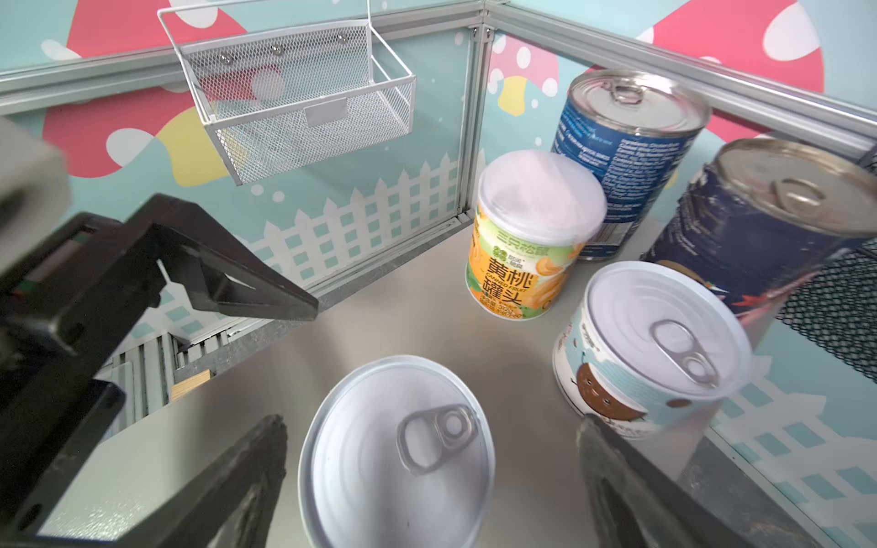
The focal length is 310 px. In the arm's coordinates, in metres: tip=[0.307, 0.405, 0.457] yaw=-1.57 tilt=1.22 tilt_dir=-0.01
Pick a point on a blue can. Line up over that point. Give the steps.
Blue can: pixel (778, 208)
Where the gripper would land: (425, 463)
Error right in the picture ≈ 0.161 m
Error up in the picture ≈ 0.085 m
Picture right, in the arm's axes = (cos(yaw), sin(yaw)) = (cos(-1.57), sin(-1.57)) = (0.001, -1.000)
Picture up, in the arm's axes = (-sin(yaw), cos(yaw)) = (1.000, 0.001)
Move = error right × picture right + error up × picture up = 0.161 × (0.001, -1.000) + 0.085 × (1.000, 0.001) = (0.085, -0.161) m
New position = tip + move = (0.307, 0.405) + (0.085, -0.161) = (0.392, 0.244) m
Distance to move = √(0.085² + (-0.161)²) = 0.182 m
Lined up already (within 0.02 m)? 0.182 ≥ 0.02, so no
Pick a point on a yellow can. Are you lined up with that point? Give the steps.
Yellow can: pixel (540, 212)
Where the gripper would land: (425, 463)
Error right in the picture ≈ 0.062 m
Error up in the picture ≈ 0.107 m
Picture right, in the arm's axes = (cos(yaw), sin(yaw)) = (cos(-1.57), sin(-1.57)) = (0.001, -1.000)
Picture up, in the arm's axes = (-sin(yaw), cos(yaw)) = (1.000, 0.001)
Move = error right × picture right + error up × picture up = 0.062 × (0.001, -1.000) + 0.107 × (1.000, 0.001) = (0.107, -0.062) m
New position = tip + move = (0.307, 0.405) + (0.107, -0.062) = (0.414, 0.343) m
Distance to move = √(0.107² + (-0.062)²) = 0.124 m
Lined up (within 0.02 m)? 0.124 ≥ 0.02, so no
